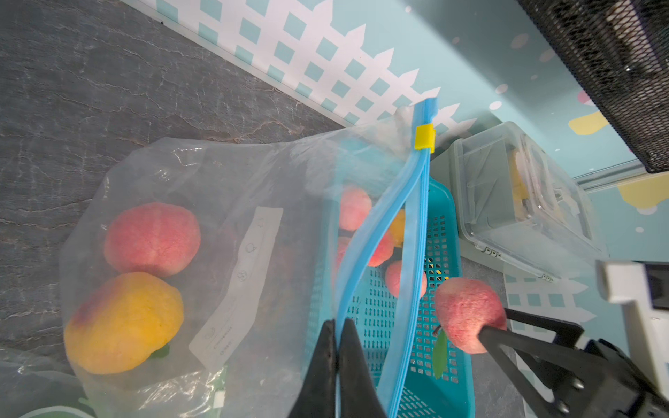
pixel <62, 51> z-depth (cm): 28
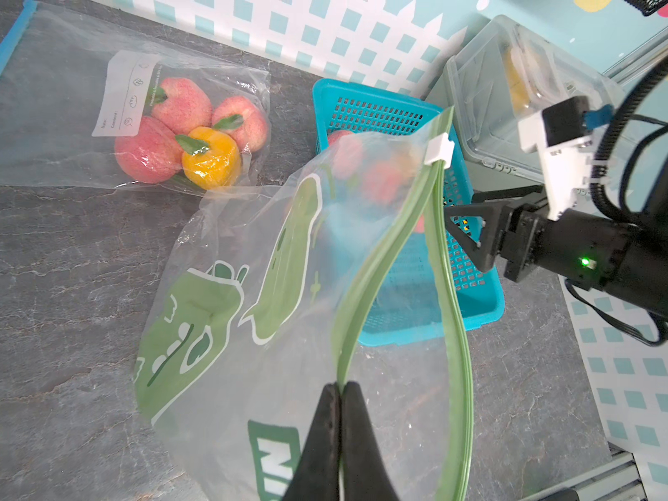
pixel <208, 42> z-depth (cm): 47
